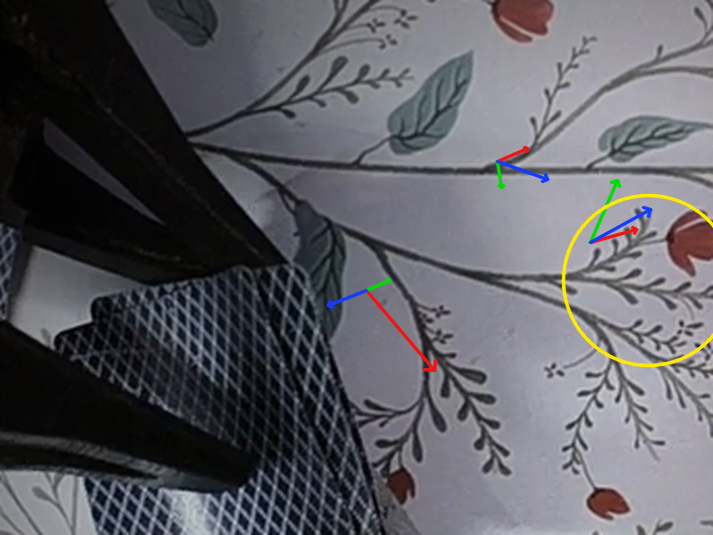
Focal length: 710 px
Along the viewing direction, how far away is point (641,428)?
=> 132 millimeters
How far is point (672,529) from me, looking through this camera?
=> 133 millimeters
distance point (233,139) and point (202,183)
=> 29 millimeters
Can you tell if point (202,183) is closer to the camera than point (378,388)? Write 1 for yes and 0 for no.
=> 1
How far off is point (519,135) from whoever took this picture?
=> 132 millimeters
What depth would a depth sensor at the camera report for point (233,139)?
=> 144 millimeters
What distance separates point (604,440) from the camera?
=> 134 millimeters
